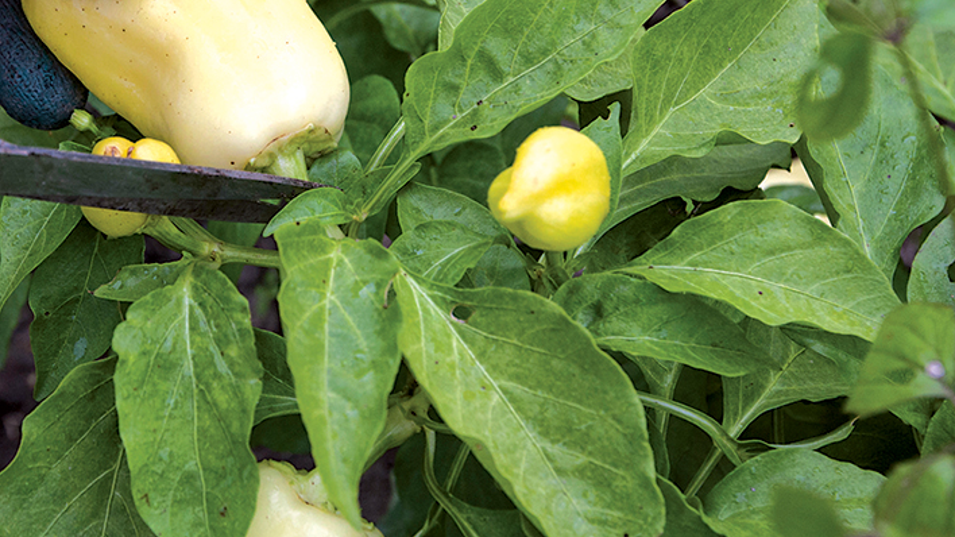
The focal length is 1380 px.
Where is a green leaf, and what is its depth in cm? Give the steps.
Location: (340, 348)
Edge pixels: (321, 227), (356, 526)
Size in the image = √((356 - 321)² + (526 - 227)²) = 301 px
Actual size ≈ 5.9 cm
Depth = focal length × actual size / size in the image = 1380 × 5.9 / 301 = 27.0 cm
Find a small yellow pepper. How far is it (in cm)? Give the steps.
Location: (553, 190)
Edge pixels: (521, 239), (588, 139)
Size in the image = √((588 - 521)² + (239 - 139)²) = 120 px
Actual size ≈ 2.5 cm
Depth = focal length × actual size / size in the image = 1380 × 2.5 / 120 = 28.8 cm
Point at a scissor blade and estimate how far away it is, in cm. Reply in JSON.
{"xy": [60, 178], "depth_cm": 29.5}
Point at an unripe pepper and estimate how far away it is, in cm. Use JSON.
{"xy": [203, 49], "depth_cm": 33.6}
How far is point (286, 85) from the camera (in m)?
0.330
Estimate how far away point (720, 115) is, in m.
0.317
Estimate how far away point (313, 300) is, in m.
0.275
